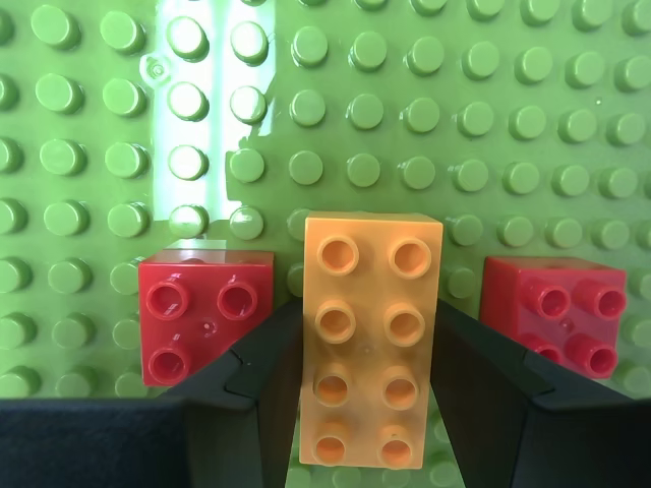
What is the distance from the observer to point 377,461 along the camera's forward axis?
0.343 ft

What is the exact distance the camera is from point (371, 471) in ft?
0.432

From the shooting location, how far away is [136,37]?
0.102 meters

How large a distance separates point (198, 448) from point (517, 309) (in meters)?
0.095

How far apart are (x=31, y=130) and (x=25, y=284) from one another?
0.140ft

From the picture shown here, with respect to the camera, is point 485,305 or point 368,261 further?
point 485,305

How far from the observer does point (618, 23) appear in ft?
0.378

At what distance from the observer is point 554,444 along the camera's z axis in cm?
5.4

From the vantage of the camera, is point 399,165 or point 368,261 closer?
point 368,261

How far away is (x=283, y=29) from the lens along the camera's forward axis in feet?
0.353

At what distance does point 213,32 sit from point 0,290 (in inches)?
3.64

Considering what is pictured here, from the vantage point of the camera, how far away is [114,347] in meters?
0.118

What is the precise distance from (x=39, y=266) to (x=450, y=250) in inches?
4.69

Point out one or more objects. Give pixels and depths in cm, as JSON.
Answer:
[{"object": "red bricks", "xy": [199, 310], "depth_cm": 9.9}, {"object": "yellow brick", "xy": [371, 346], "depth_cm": 9.8}]

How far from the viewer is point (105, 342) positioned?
0.118m

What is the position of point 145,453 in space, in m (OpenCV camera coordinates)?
(-0.017, 0.019, 0.035)

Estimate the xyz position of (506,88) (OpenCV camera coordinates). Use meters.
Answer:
(0.050, -0.045, 0.116)
